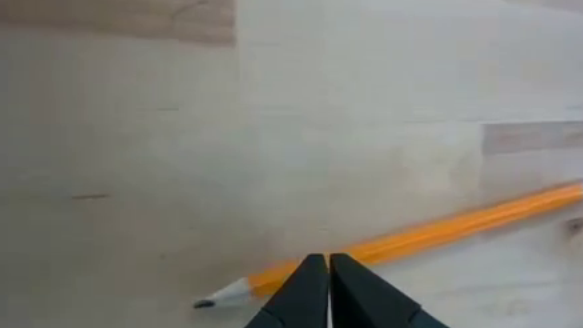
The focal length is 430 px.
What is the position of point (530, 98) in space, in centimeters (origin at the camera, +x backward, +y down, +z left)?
(-17.3, -2.6, -9.4)

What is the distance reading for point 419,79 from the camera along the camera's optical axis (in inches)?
5.67

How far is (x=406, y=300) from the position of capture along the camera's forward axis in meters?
0.08

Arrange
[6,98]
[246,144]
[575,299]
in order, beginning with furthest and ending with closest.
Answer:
[575,299] > [246,144] > [6,98]

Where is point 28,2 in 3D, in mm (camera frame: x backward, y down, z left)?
(-92, -34, 55)

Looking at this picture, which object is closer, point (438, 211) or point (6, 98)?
point (6, 98)

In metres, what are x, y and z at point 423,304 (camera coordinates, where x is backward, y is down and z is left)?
(-0.152, 0.051, -0.048)

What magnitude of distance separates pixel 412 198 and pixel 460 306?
52mm

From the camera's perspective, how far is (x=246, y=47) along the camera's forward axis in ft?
0.38

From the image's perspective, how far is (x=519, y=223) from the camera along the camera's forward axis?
17.5cm

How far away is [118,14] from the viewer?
0.10 metres

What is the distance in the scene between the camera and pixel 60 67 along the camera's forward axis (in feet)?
0.31

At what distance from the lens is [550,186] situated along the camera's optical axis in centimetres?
18.4

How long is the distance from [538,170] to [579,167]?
3.2cm

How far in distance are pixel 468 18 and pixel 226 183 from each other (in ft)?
0.34

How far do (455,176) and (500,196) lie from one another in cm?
2.8

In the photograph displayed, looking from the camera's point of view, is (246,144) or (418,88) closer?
(246,144)

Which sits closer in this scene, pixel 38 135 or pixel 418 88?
pixel 38 135

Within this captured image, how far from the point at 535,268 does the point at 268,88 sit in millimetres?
145

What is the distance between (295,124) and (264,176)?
1.7cm

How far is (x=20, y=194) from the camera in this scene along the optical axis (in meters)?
0.09

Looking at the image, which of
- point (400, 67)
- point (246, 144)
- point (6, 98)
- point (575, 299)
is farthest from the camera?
point (575, 299)

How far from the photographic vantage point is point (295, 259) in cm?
12.6
